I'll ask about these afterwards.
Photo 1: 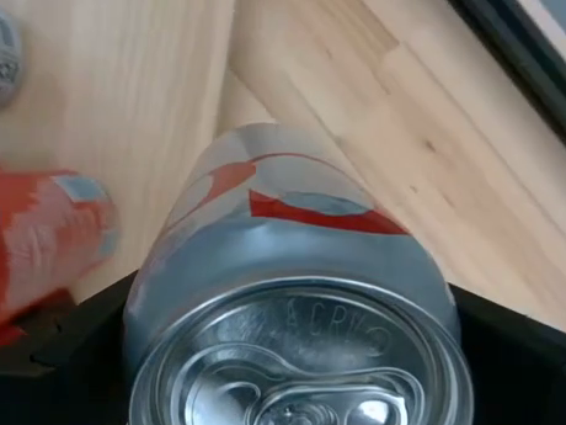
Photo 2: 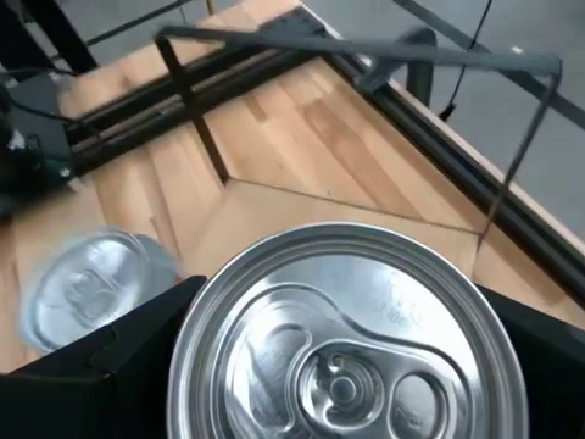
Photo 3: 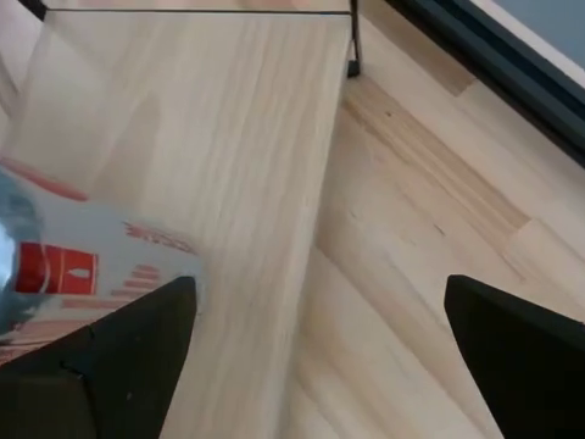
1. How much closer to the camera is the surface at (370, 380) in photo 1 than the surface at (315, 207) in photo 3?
0.118 meters.
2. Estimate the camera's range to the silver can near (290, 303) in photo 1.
0.065 meters.
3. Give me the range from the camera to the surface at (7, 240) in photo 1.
0.134 meters.
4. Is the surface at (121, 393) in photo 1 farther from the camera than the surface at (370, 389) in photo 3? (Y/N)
N.
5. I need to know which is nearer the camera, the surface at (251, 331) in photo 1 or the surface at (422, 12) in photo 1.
The surface at (251, 331) in photo 1.
